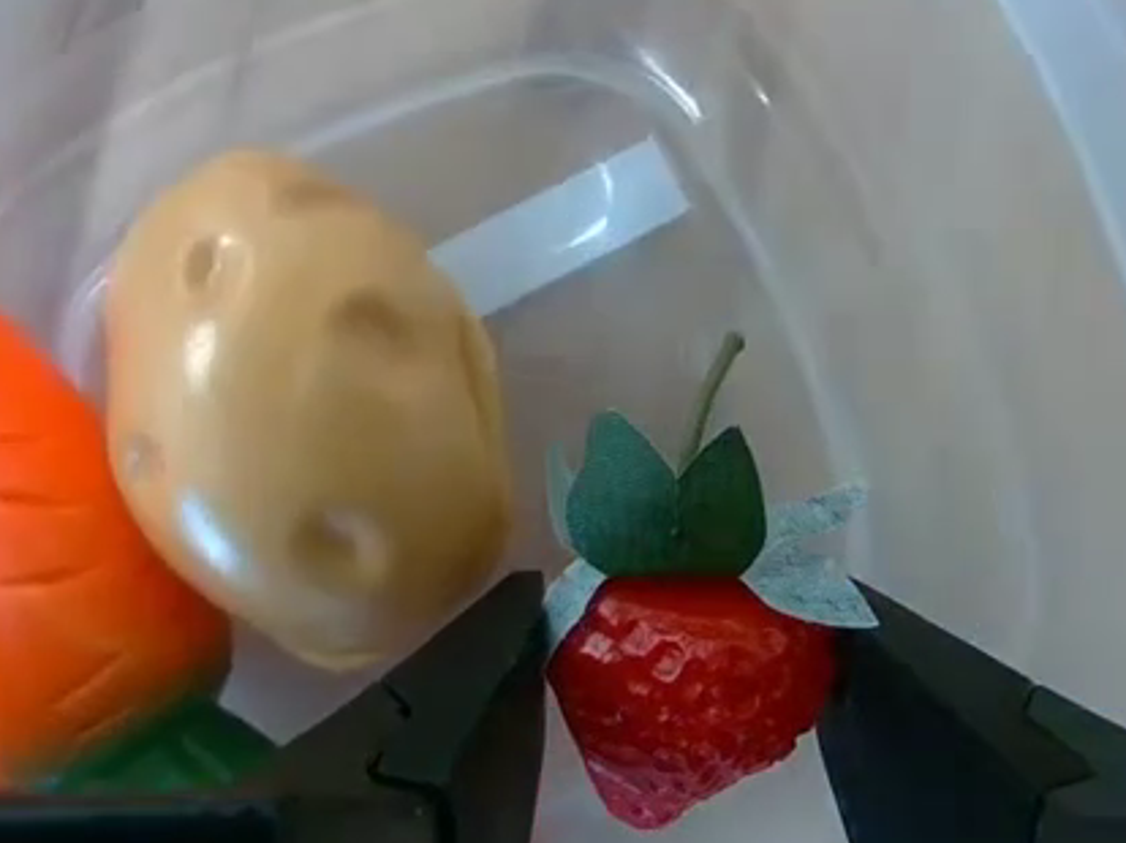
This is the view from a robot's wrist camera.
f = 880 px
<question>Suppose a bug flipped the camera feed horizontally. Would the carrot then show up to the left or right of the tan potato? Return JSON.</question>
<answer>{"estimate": "right"}</answer>
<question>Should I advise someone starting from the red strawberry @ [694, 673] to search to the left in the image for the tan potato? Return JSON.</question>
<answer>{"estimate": "yes"}</answer>
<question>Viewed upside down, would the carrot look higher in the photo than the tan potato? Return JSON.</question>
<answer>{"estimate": "yes"}</answer>
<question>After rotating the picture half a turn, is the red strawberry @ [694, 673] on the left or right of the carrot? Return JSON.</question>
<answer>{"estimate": "left"}</answer>
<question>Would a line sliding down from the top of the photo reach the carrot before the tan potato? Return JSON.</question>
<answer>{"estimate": "no"}</answer>
